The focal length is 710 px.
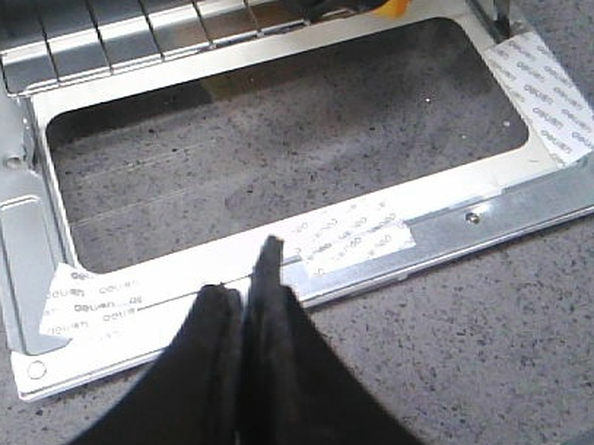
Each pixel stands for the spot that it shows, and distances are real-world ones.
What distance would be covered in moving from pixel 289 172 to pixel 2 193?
0.14 meters

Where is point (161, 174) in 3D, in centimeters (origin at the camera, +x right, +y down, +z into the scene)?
(-7.0, -2.5, 36.4)

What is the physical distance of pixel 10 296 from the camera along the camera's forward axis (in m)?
0.29

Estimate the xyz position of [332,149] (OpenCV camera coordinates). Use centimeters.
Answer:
(1.9, -3.9, 37.9)

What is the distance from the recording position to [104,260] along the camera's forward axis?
1.108ft

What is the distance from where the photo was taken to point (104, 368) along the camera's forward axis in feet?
0.91

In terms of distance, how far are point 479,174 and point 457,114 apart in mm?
70

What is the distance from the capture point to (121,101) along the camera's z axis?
15.12 inches

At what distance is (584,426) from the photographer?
0.32 metres

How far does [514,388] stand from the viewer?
32.3 cm

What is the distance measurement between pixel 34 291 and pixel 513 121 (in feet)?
0.80

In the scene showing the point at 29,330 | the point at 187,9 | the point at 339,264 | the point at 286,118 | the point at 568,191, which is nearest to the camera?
the point at 29,330

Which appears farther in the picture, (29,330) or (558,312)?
(558,312)

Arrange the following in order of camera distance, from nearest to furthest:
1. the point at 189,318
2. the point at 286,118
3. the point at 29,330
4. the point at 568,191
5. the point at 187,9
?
the point at 189,318 → the point at 29,330 → the point at 568,191 → the point at 187,9 → the point at 286,118

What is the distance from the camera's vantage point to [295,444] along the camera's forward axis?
0.08 meters

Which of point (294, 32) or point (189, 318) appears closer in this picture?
point (189, 318)

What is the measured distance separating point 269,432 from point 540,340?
273mm

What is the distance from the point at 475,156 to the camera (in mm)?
382

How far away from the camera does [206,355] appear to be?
96 millimetres

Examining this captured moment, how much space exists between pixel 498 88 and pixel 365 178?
3.18 inches

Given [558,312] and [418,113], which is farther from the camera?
[418,113]

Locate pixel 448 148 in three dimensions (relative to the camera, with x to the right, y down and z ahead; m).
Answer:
(0.080, -0.040, 0.384)
